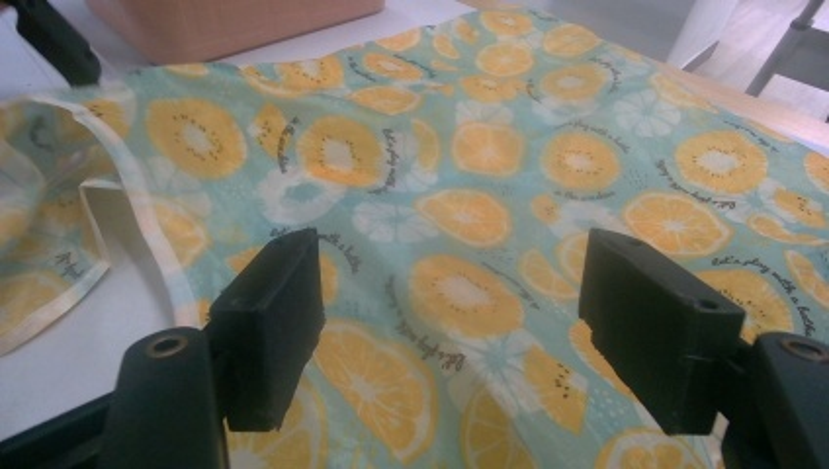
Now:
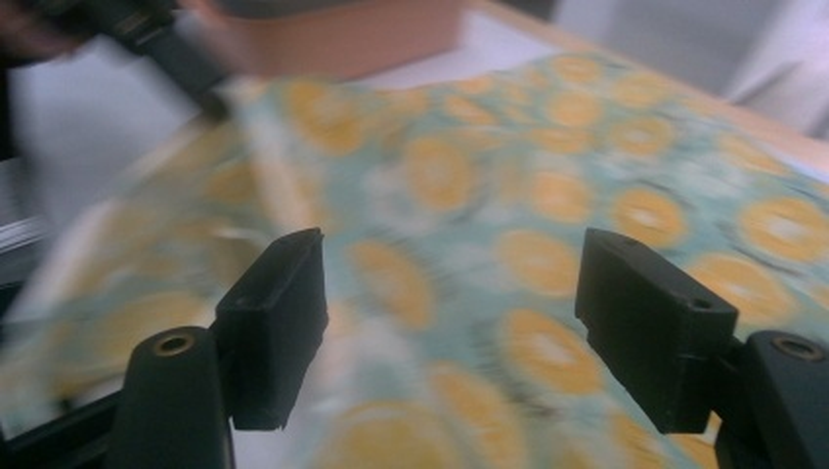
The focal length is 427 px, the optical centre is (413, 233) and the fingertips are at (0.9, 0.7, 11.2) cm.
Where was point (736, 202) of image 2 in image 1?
[670, 139]
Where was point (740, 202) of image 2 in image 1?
[674, 139]
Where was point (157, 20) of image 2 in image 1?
out of view
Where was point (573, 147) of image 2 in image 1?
[506, 94]
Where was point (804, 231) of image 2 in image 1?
[739, 163]
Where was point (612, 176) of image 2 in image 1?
[546, 122]
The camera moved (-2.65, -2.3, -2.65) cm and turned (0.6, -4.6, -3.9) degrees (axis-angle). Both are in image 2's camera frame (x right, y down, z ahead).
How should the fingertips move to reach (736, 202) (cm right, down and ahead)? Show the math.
Match in image 1: (670, 139)
Lens distortion: small
With the camera's turn undone = (670, 139) rotated by (-0.6, 4.6, 3.9) degrees = (725, 158)
Disparity in y = 158 - 202 = -44 px
Pixels from centre = 158 - 233 = -75 px
Depth = (focal length · move down - pixels from centre · move ahead) / disparity = (427 · (-2.3) - (-75) · (-2.65)) / (-44) = (-982.1 - 198.75) / (-44) = -1180.85 / (-44) = 26.8 cm
Right of the camera ≈ 20.5 cm
Down from the camera ≈ -2.0 cm
Offset = (right, down, depth) - fingertips = (20.5, -2.0, 26.8) - (0.9, 0.7, 11.2) = (19.6, -2.7, 15.6) cm
Between the fingers? no
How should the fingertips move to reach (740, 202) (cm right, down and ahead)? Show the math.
Match in image 1: (674, 139)
Lens distortion: small
With the camera's turn undone = (674, 139) rotated by (-0.6, 4.6, 3.9) degrees = (729, 159)
Disparity in y = 159 - 202 = -43 px
Pixels from centre = 159 - 233 = -74 px
Depth = (focal length · move down - pixels from centre · move ahead) / disparity = (427 · (-2.3) - (-74) · (-2.65)) / (-43) = (-982.1 - 196.1) / (-43) = -1178.2 / (-43) = 27.4 cm
Right of the camera ≈ 21.2 cm
Down from the camera ≈ -2.1 cm
Offset = (right, down, depth) - fingertips = (21.2, -2.1, 27.4) - (0.9, 0.7, 11.2) = (20.3, -2.8, 16.2) cm
Between the fingers? no
